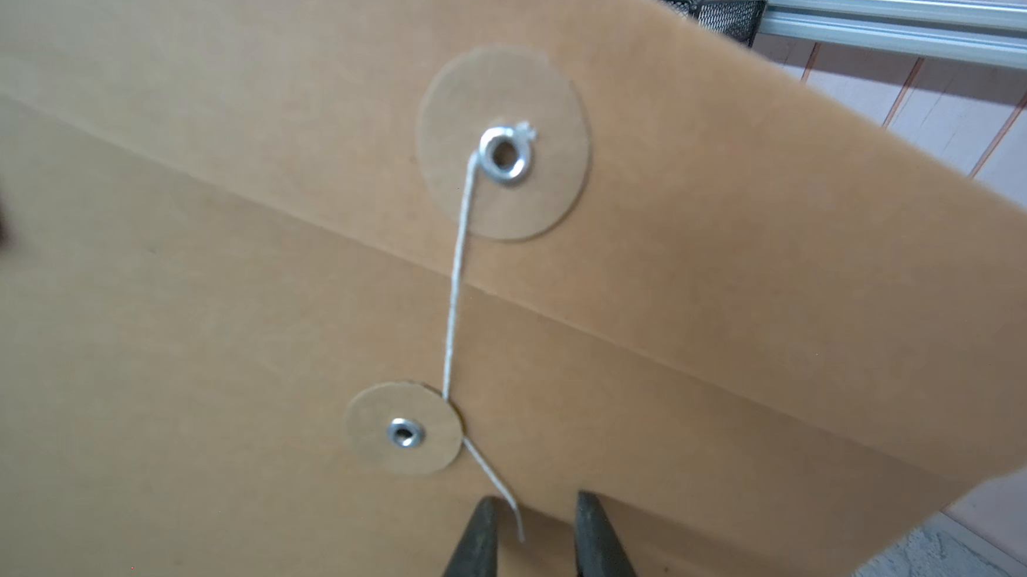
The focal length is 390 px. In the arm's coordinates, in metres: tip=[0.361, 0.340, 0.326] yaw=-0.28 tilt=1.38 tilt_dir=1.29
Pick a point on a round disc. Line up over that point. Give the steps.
Round disc: pixel (389, 401)
Where the gripper would land: (543, 519)
Error right in the image ~ -0.033 m
Error up in the image ~ 0.009 m
Image right, in the arm's axes = (cos(yaw), sin(yaw)) = (cos(-0.28), sin(-0.28)) = (0.961, -0.276)
Image up, in the arm's axes = (-sin(yaw), cos(yaw)) = (0.276, 0.961)
Move = error right * image right + error up * image up = -0.033 * (0.961, -0.276) + 0.009 * (0.276, 0.961) = (-0.029, 0.018) m
Target = tip + move = (0.361, 0.340) + (-0.029, 0.018) = (0.332, 0.358) m
Distance to move = sqrt((-0.029)**2 + 0.018**2) = 0.034 m
Lined up before the move (within 0.02 m)? 0.034 >= 0.02, so no
